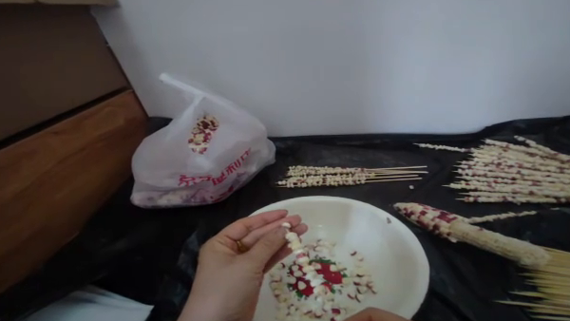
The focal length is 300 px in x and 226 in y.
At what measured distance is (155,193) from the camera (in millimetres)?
475

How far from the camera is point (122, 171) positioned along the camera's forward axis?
0.576m

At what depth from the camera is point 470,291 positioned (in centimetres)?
31.0

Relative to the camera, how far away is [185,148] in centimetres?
41.4

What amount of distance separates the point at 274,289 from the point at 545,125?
2.070 ft

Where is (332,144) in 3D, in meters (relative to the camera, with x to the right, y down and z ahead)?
(0.101, -0.046, 0.634)

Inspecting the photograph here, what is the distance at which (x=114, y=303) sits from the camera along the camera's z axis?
1.105ft

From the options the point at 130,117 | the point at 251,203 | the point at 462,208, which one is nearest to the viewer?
the point at 462,208

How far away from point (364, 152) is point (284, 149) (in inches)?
6.57

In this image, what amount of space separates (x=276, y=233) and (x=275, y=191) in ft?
0.781

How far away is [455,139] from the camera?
1.993 ft

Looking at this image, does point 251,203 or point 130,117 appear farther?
point 130,117

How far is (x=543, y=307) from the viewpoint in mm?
289

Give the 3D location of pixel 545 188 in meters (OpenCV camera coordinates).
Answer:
(0.383, 0.054, 0.432)

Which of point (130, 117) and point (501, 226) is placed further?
point (130, 117)

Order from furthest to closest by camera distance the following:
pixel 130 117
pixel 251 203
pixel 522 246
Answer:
pixel 130 117 → pixel 251 203 → pixel 522 246

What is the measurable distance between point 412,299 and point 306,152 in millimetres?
398

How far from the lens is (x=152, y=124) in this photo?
26.44 inches

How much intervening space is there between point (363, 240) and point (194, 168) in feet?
0.872

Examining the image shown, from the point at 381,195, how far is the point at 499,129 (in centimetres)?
34.1

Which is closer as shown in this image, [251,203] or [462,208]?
[462,208]

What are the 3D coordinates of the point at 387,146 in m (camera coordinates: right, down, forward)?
(0.212, -0.040, 0.612)

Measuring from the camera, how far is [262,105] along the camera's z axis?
61.3 centimetres
